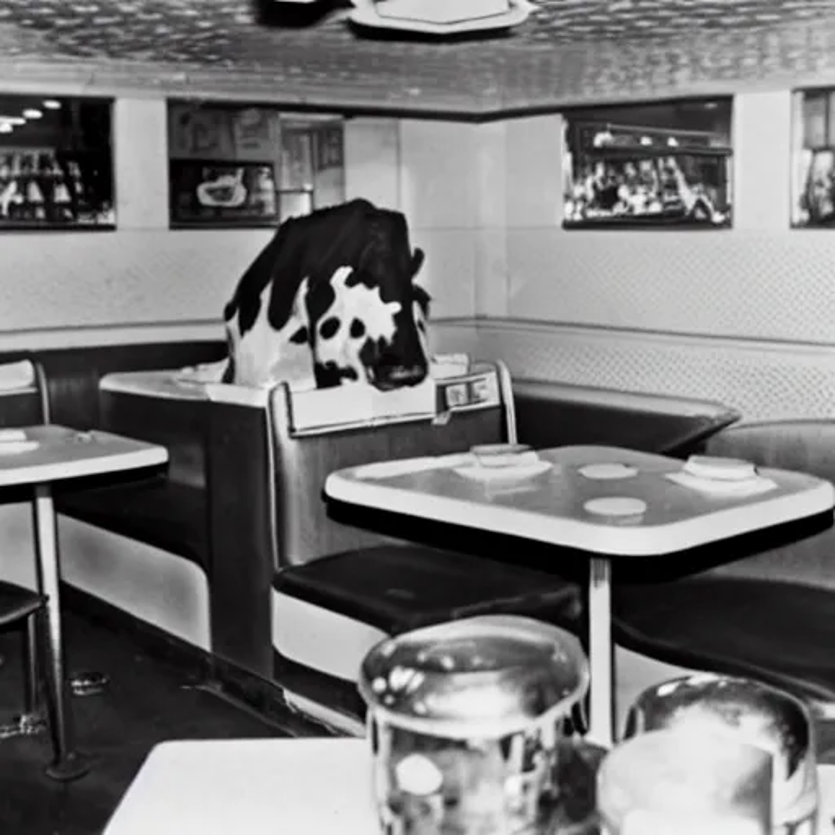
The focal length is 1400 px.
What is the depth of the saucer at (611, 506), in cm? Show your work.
Edge pixels: (583, 506), (646, 506)
True size ≈ 13.5 cm
Size in pixels = 646 - 583 = 63 px
Distance = focal length · true size / size in pixels = 1400 · 13.5 / 63 = 300.0 cm
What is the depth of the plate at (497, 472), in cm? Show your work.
Edge pixels: (455, 472), (552, 467)
True size ≈ 23.6 cm
Size in pixels = √((552 - 455)² + (472 - 467)²) = 97 px
Distance = focal length · true size / size in pixels = 1400 · 23.6 / 97 = 340.6 cm
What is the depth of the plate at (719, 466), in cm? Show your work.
Edge pixels: (683, 465), (756, 472)
True size ≈ 17.0 cm
Size in pixels = √((756 - 683)² + (472 - 465)²) = 73 px
Distance = focal length · true size / size in pixels = 1400 · 17.0 / 73 = 326.0 cm
